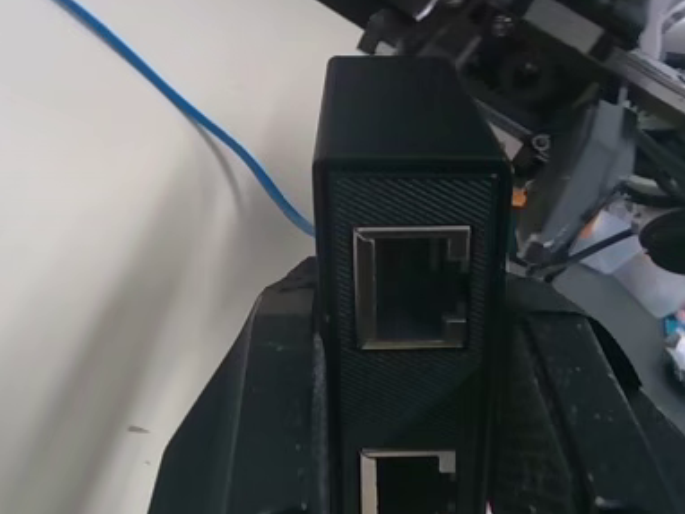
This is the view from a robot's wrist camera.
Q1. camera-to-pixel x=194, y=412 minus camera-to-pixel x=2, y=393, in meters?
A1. -0.137 m

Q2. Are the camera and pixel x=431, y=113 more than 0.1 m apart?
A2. no

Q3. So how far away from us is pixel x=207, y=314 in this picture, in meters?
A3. 0.274 m

